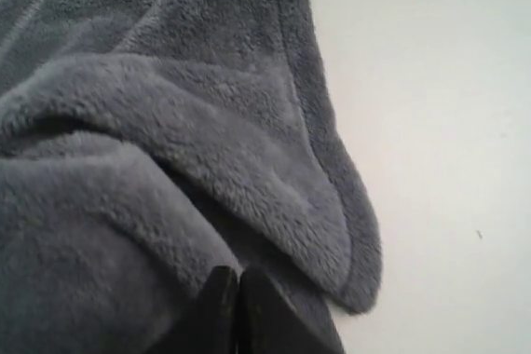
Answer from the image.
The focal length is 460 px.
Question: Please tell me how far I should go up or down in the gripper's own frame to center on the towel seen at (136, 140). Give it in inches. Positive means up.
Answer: 1.2

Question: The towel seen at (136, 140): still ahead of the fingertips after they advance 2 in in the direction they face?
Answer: Yep.

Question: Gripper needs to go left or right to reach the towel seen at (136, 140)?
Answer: left

